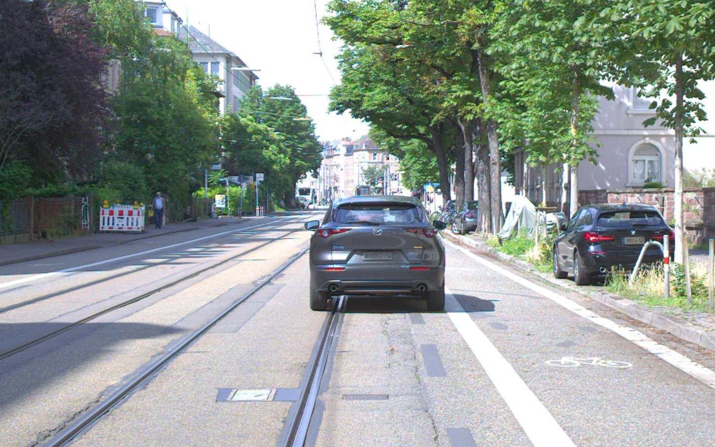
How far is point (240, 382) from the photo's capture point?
13.0 m

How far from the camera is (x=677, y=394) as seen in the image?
12.6m

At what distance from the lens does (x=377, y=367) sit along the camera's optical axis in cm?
1432

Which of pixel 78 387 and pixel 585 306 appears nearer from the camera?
pixel 78 387

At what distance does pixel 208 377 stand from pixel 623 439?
14.1 feet

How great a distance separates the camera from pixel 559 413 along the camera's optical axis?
11.2 m

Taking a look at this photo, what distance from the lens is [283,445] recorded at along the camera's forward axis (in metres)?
9.76

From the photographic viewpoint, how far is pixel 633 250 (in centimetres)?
2802

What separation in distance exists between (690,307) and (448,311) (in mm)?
3099

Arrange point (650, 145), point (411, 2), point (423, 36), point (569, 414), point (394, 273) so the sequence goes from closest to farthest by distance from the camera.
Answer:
point (569, 414) → point (394, 273) → point (423, 36) → point (411, 2) → point (650, 145)

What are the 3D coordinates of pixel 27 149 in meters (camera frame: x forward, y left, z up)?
(53.31, 10.78, 2.40)

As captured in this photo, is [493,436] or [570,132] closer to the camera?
[493,436]

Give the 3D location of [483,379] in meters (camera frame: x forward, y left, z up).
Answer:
(13.24, -1.03, -1.26)

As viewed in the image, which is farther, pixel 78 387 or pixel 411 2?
pixel 411 2

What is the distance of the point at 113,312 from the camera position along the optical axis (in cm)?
2083

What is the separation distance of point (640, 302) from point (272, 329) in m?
6.05

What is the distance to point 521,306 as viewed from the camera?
881 inches

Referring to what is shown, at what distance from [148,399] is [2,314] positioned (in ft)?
30.0

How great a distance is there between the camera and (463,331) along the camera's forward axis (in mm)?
17816

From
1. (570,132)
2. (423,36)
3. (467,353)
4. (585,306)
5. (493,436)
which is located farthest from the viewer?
(423,36)

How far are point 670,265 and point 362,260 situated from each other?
5.97m

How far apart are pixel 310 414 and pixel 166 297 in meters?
13.2

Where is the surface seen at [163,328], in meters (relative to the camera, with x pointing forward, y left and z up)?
(18.43, 2.20, -1.18)
